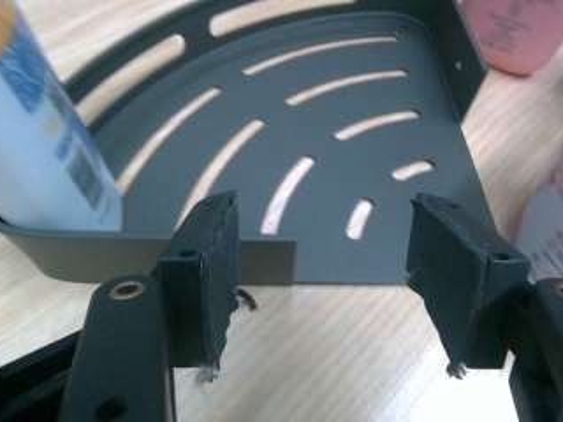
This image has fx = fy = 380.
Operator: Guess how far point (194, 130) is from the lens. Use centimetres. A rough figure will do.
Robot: 22cm
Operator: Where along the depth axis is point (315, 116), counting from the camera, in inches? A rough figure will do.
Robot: 9in
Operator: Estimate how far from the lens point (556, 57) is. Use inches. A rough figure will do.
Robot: 11in
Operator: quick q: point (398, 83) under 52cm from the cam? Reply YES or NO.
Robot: YES
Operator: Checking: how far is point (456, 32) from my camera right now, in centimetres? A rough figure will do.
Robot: 23cm
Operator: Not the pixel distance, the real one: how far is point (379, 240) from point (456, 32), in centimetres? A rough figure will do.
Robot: 15cm
